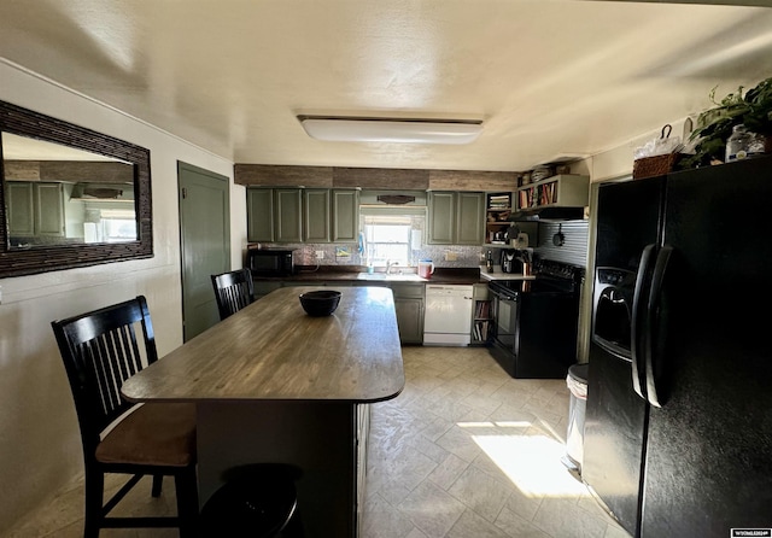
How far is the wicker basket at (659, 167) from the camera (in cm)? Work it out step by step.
Edge pixels: (632, 169), (678, 160)
Physical span ≈ 21.8 cm
Apparent span = √((678 - 632)² + (169 - 160)²) = 47 px
Focal length ≈ 330 px
Depth = focal length · physical span / apparent span = 330 · 21.8 / 47 = 153.1 cm
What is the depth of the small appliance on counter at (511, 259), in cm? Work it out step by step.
Edge pixels: (511, 248), (511, 273)
Physical span ≈ 32.4 cm
Apparent span = 273 - 248 = 25 px
Depth = focal length · physical span / apparent span = 330 · 32.4 / 25 = 427.7 cm
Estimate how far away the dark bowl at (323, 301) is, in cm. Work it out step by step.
Edge pixels: (299, 299), (341, 298)
Physical span ≈ 24.7 cm
Apparent span = √((341 - 299)² + (299 - 298)²) = 42 px
Depth = focal length · physical span / apparent span = 330 · 24.7 / 42 = 194.1 cm
